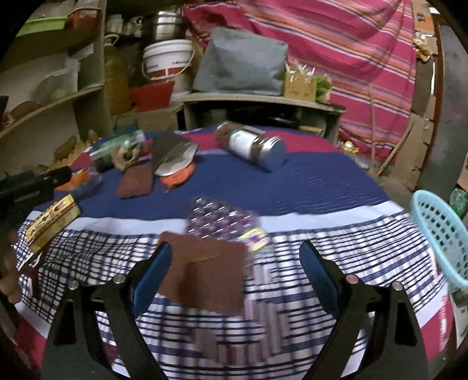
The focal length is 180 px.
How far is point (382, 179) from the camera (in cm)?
121.7
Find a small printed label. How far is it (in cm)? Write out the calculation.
Pixel: (241, 140)
Edges: (237, 155), (245, 131)
Size in the image = sqrt((245 - 237)**2 + (155 - 131)**2) = 25 px
True size ~ 4.4 cm
Distance from the camera = focal length * true size / size in the image = 180 * 4.4 / 25 = 31.7 cm
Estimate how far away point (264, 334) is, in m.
0.10
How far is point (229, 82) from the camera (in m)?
0.78
